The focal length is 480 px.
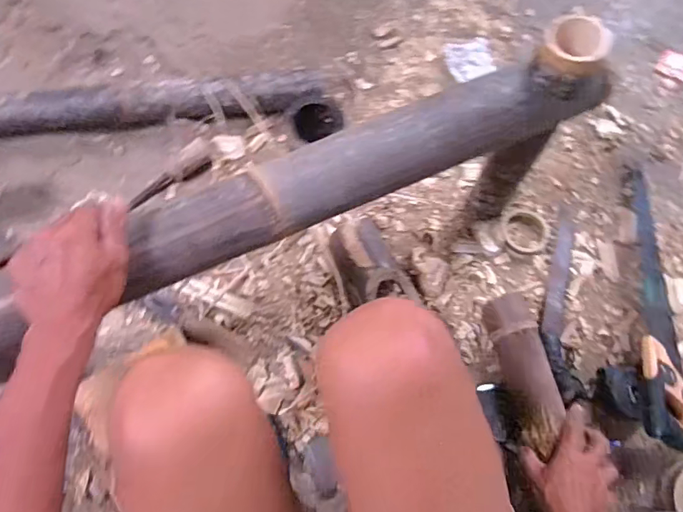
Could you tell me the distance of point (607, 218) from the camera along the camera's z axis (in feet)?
2.68

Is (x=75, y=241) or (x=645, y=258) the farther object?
(x=645, y=258)

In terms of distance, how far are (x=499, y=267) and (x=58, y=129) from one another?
783 mm

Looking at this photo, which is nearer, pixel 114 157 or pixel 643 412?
pixel 643 412

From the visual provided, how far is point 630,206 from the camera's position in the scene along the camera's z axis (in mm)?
819

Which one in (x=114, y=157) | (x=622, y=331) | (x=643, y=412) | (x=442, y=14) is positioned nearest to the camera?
(x=643, y=412)

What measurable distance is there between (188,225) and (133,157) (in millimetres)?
462

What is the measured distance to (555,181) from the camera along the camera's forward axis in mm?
847

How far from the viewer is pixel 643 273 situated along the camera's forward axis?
30.90 inches

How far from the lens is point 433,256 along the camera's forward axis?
79.5 cm

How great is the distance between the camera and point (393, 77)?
0.90 meters

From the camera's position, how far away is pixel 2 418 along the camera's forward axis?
367 mm

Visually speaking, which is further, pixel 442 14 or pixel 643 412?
pixel 442 14

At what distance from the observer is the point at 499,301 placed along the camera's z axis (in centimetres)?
72.5

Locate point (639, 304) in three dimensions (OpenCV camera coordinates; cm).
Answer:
(47.6, 7.7, 76.8)

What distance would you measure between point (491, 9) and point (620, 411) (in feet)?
2.47

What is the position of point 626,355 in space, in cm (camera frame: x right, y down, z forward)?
(43.8, 15.3, 73.9)

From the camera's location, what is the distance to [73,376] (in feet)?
1.35

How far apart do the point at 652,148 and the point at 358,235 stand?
1.728 feet

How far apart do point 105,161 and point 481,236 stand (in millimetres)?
664

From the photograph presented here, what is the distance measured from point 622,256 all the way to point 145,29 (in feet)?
3.07

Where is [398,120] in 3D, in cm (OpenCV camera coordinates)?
(5.9, -14.2, 50.4)

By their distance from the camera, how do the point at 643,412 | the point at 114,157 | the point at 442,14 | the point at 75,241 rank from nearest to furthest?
the point at 75,241 < the point at 643,412 < the point at 114,157 < the point at 442,14
